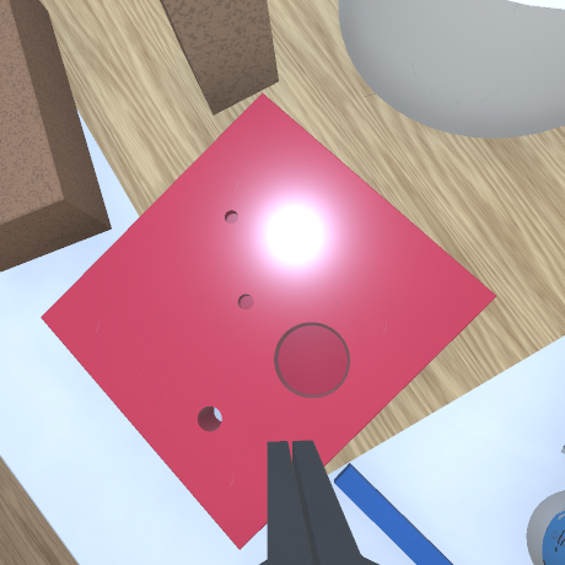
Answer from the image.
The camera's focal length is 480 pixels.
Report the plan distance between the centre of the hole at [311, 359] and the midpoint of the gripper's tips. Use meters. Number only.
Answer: 0.026
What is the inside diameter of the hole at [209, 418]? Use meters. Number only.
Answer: 0.010
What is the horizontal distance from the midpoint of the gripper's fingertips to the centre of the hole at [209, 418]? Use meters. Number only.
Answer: 0.039
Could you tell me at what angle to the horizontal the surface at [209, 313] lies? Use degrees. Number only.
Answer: 0
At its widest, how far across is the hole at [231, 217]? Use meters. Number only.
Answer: 0.006
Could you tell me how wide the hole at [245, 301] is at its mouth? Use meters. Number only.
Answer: 0.007
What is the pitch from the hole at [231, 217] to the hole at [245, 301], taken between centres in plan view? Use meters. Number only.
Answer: 0.039
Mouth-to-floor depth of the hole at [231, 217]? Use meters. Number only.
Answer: 0.005
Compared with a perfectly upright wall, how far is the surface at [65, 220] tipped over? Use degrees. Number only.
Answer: 0
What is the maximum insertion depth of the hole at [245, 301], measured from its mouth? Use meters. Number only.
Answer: 0.006
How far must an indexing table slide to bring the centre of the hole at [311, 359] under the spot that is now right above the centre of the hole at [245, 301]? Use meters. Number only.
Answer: 0.037
